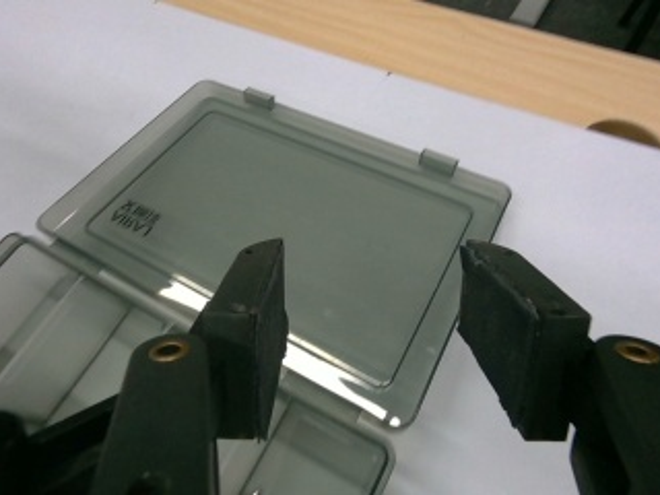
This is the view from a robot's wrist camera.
Q1. How far does point (304, 40) lie from the point of view of this shot, in cm?
A1. 34.1 centimetres.

Q2. Distance from point (473, 382) to point (122, 328), in cm?
A2. 17.1 centimetres.

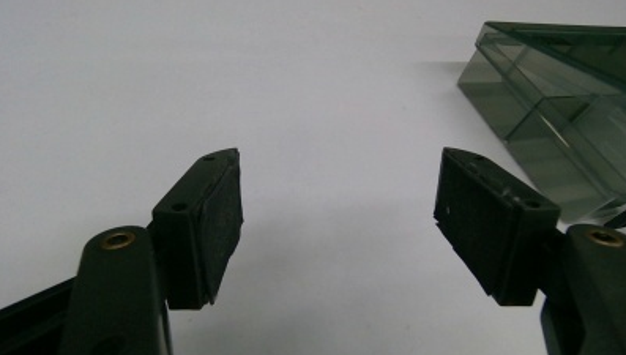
Q3. How far does point (21, 232) lie from the point of view of this shot, in cm?
A3. 13.3 centimetres.

Q4. Distance from point (21, 232) to point (393, 48), in cm?
A4. 26.0 centimetres.

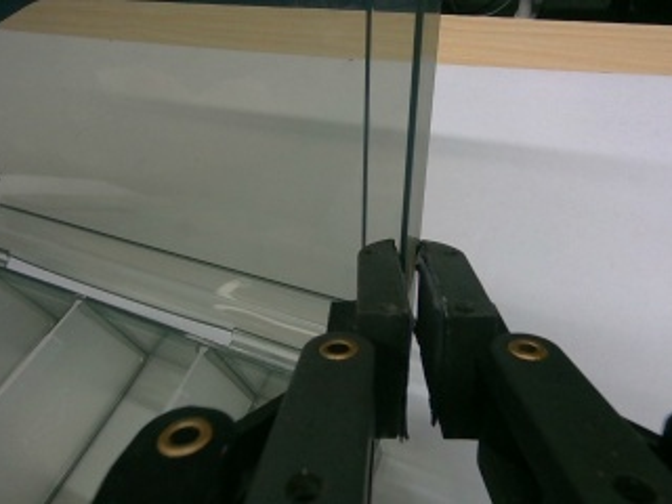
Q5. How far does point (593, 223) lie from the point of view of this shot, in cm?
A5. 17.4 centimetres.

Q6. Distance from point (654, 124) to point (593, 223), in cm?
A6. 6.8 centimetres.

